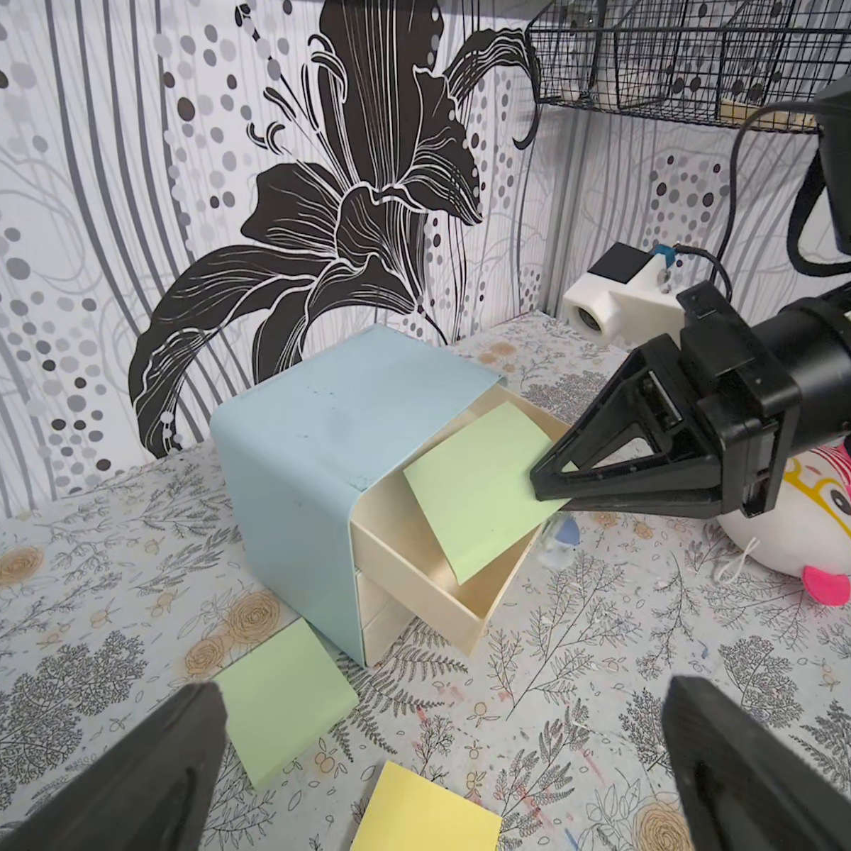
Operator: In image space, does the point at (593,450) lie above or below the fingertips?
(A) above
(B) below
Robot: (A) above
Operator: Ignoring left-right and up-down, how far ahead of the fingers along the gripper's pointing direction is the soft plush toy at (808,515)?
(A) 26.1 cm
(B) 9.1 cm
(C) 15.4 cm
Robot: (A) 26.1 cm
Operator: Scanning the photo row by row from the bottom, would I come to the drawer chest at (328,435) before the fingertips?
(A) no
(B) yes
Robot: (A) no
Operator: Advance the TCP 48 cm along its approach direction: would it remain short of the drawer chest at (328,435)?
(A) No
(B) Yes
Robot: (A) No
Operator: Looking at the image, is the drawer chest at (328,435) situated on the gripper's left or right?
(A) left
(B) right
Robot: (A) left
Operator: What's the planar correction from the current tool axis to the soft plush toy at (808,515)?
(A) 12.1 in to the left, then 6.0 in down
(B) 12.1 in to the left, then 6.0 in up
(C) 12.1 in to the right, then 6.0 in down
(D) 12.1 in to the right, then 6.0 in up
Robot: (C) 12.1 in to the right, then 6.0 in down
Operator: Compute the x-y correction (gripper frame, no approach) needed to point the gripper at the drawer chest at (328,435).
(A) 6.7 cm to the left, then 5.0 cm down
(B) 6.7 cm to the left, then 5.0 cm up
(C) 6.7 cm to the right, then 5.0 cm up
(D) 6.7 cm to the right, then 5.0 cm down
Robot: (A) 6.7 cm to the left, then 5.0 cm down
